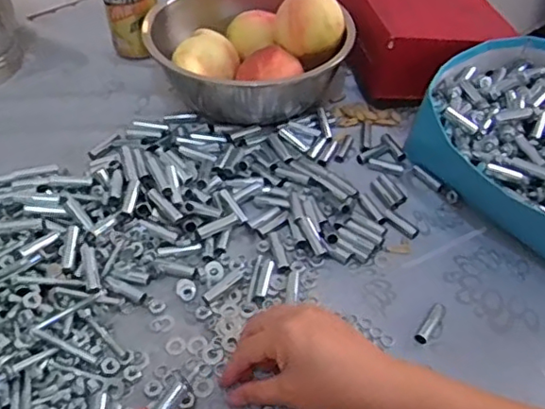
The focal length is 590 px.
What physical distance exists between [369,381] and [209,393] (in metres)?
0.135

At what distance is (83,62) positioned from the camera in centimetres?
79.1

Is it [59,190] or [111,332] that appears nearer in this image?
[111,332]

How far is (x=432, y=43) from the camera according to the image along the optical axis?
657 millimetres

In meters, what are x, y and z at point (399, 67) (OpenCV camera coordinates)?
(0.144, -0.155, 0.662)

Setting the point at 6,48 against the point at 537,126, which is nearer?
the point at 537,126

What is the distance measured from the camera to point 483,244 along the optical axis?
0.567 meters

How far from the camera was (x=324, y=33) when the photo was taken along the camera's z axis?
0.669m

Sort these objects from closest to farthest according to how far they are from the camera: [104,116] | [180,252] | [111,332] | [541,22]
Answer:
[111,332] < [180,252] < [104,116] < [541,22]

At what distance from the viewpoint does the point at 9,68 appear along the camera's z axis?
78.0 cm

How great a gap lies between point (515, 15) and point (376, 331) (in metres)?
2.176

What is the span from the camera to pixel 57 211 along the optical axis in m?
0.555

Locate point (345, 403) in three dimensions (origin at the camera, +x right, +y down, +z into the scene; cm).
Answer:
(5.0, 13.6, 40.4)

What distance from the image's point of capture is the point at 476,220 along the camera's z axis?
0.586 meters

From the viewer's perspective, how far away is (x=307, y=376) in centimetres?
41.2

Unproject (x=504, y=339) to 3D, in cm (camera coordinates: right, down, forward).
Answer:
(19.8, 11.5, 49.2)

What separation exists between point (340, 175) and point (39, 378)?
13.29 inches

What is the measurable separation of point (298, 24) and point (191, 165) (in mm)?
202

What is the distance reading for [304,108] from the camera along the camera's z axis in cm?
69.7

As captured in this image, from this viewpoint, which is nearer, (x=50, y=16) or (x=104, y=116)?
(x=104, y=116)

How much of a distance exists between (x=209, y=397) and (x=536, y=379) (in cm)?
26.0

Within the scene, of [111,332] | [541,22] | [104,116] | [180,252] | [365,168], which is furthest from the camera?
[541,22]

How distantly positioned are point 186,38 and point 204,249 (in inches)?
10.94
